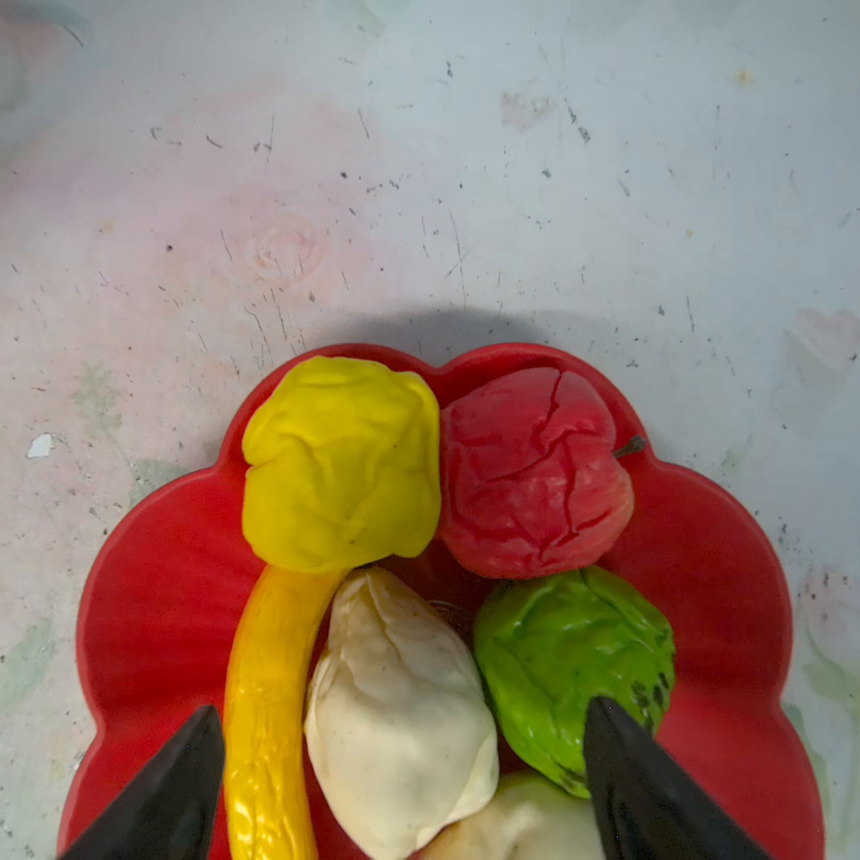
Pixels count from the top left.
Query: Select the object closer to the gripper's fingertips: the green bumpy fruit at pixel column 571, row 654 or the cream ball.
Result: The cream ball.
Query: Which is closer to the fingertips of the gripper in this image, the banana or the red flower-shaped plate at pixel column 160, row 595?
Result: The banana.
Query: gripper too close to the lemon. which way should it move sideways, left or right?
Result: Right.
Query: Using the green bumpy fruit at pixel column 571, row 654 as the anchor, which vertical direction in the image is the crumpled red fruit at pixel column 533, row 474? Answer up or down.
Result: Up.
